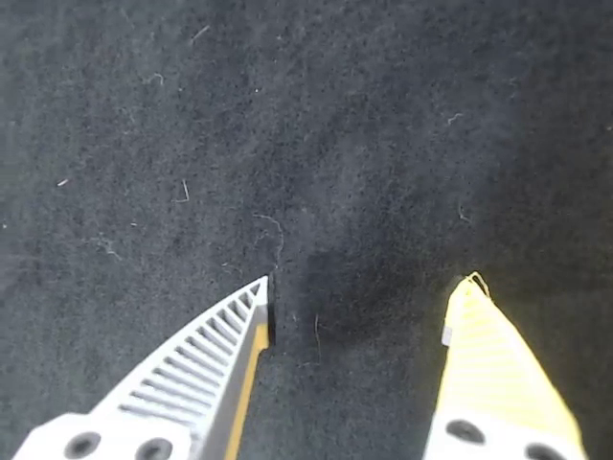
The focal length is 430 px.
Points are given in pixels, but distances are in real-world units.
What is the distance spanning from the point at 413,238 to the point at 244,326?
62 mm

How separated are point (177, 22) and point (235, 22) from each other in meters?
0.022

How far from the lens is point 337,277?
0.141 m

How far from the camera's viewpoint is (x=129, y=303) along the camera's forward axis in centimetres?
15.8

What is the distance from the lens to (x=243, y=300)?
0.116 metres

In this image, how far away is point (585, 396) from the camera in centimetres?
12.6

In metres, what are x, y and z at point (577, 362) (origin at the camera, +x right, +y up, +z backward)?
(0.079, -0.038, -0.126)

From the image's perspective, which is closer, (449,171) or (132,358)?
(449,171)

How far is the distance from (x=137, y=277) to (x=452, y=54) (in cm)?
13.0

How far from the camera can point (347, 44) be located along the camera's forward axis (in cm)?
14.0

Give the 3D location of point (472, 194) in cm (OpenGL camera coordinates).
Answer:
(5.1, 1.2, -13.2)

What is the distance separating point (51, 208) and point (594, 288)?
0.609 feet

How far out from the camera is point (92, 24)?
0.527 feet

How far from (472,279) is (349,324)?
0.041 meters

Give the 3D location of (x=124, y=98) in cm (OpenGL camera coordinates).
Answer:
(-6.6, 4.9, -15.8)

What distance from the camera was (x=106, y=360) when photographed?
16.0cm

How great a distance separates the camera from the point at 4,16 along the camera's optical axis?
0.169 metres

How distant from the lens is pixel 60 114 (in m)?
0.163

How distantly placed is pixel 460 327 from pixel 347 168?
2.36 inches

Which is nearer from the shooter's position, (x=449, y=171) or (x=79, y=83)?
(x=449, y=171)
